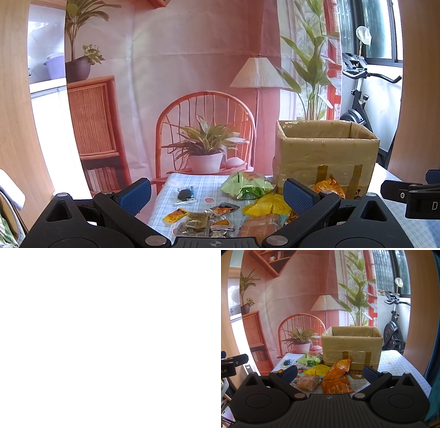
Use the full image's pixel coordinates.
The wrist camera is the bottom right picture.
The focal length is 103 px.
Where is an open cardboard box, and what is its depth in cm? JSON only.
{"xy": [351, 348], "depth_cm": 45.8}
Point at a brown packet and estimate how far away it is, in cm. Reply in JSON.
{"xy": [308, 382], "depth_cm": 41.6}
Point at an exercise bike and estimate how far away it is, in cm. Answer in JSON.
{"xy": [393, 332], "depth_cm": 127.7}
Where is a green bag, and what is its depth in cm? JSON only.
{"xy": [311, 359], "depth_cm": 55.9}
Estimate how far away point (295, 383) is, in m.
0.470
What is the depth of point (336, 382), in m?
0.404
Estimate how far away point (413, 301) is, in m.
0.477
